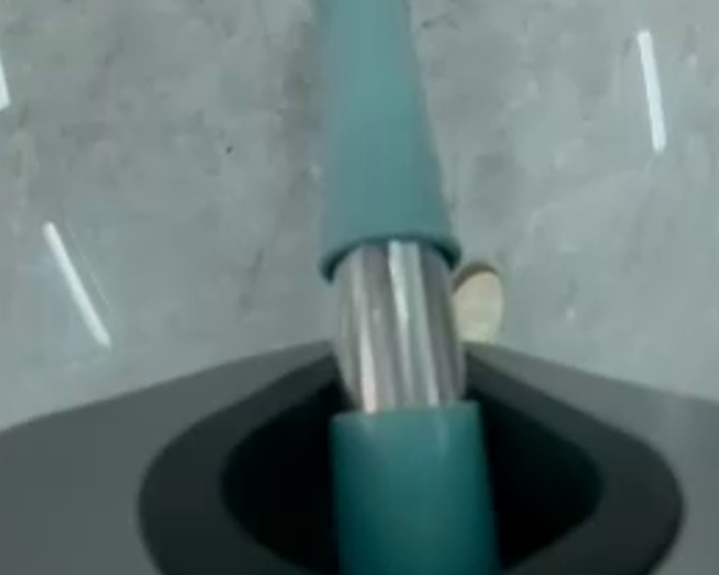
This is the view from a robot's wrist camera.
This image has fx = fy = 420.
Input: How far does the point at (x=589, y=168) lie from the point of view of this shot? Answer in cm.
Output: 64.6
Input: Check whether the distance from the camera to the point at (x=506, y=159) exceeds 30 centimeters.
Output: Yep.
Input: Estimate the true distance between the point at (x=306, y=76) and the point at (x=287, y=273). Answer in cm.
Output: 29.8
Input: Determine whether the point at (x=306, y=76) is located at a distance greater than 25 centimeters from the camera.
Output: Yep.
